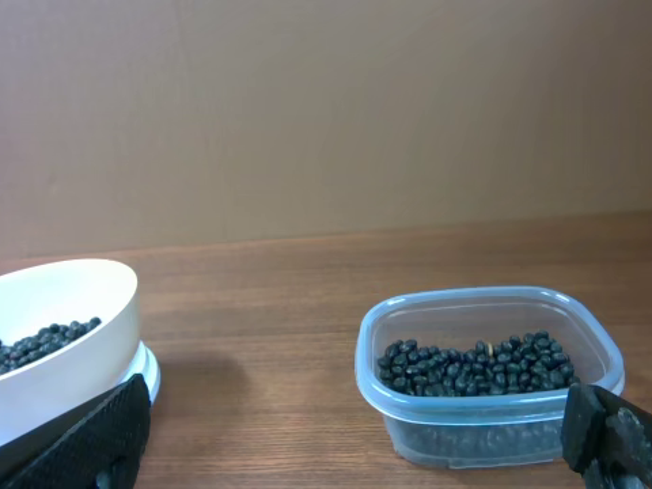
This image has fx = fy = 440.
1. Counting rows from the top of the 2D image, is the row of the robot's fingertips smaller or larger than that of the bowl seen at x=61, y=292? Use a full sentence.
The row number is larger for the robot's fingertips.
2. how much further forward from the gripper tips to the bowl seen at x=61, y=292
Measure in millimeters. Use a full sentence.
The fingertips would draw even with the bowl seen at x=61, y=292 after a forward move of 259 mm.
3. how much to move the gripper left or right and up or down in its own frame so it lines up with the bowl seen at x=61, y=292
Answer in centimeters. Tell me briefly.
Shift 26.8 cm left and 12.8 cm down.
